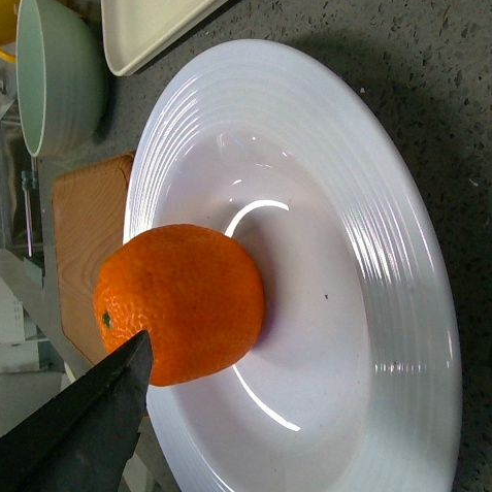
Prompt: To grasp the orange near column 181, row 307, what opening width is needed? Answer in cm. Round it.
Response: Close to 7 centimeters.

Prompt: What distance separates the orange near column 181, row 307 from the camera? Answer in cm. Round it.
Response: That's 16 centimeters.

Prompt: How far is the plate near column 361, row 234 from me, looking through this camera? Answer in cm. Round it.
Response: Roughly 11 centimeters.

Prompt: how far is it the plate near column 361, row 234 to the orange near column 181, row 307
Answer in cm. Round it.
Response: Estimated: 8 centimeters.

